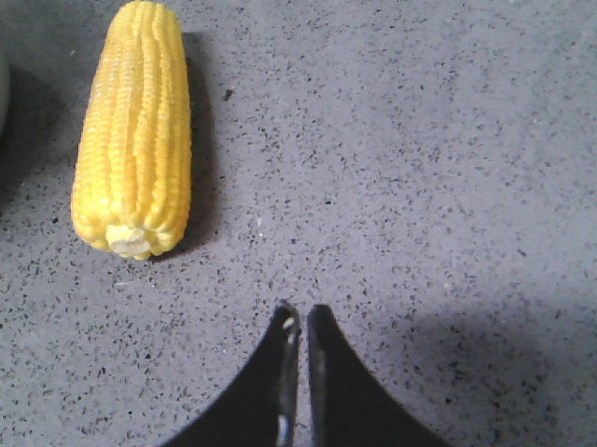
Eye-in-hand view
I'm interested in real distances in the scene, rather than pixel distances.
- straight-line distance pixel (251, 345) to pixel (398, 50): 187mm
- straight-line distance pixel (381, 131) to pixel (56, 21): 258mm
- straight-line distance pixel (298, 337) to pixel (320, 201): 140mm
